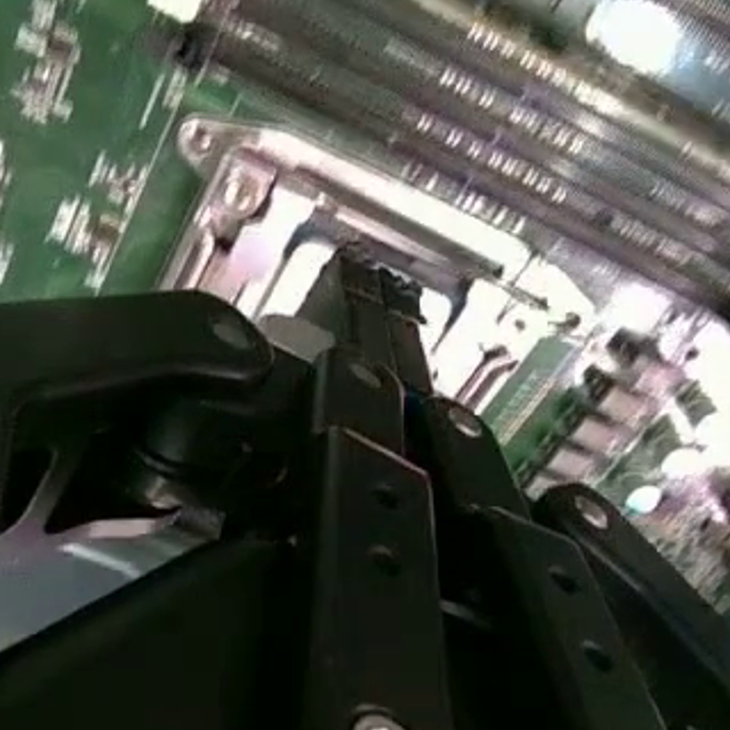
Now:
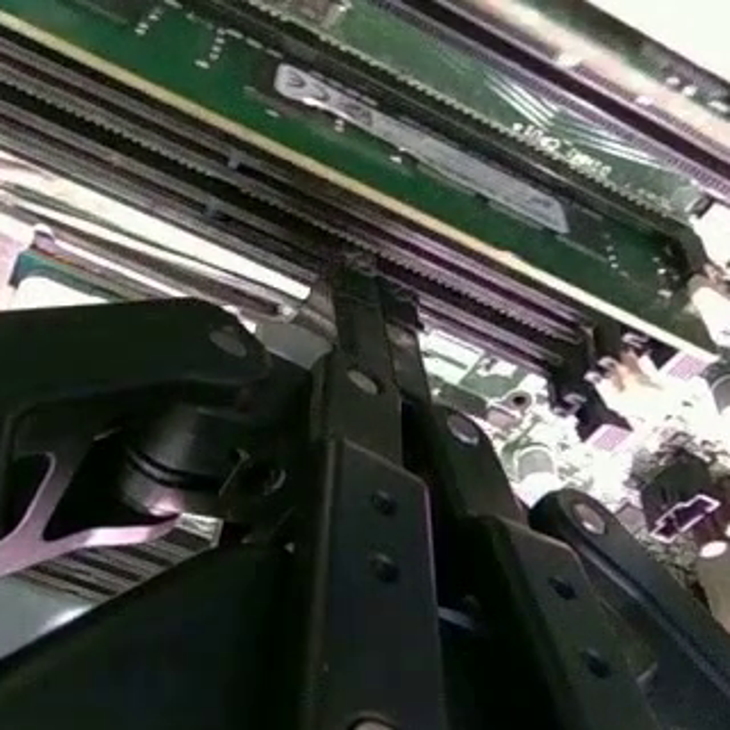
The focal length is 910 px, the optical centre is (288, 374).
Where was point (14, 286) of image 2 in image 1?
[287, 255]
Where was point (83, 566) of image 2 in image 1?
hidden
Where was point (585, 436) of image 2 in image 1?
out of view
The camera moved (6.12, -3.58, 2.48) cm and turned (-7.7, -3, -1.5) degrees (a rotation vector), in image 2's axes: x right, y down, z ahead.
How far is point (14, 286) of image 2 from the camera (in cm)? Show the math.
In image 1: (287, 255)
Lens distortion: small
Without the rotation = (287, 255) rotated by (7.7, 3, 1.5) degrees = (340, 128)
Disparity in x = 340 − 14 = 326 px
Pixels from centre = 340 − 288 = 52 px
Depth = (focal length × move right − pixels from centre × move ahead) ÷ disparity = (910 × 6.12 − 52 × 2.48) ÷ 326 = (5569.2 − 128.96) ÷ 326 = 5440.24 ÷ 326 = 16.7 cm
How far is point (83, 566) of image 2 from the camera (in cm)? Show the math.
In image 1: hidden, so can't triangulate
Estimated depth ≈ 23.0 cm
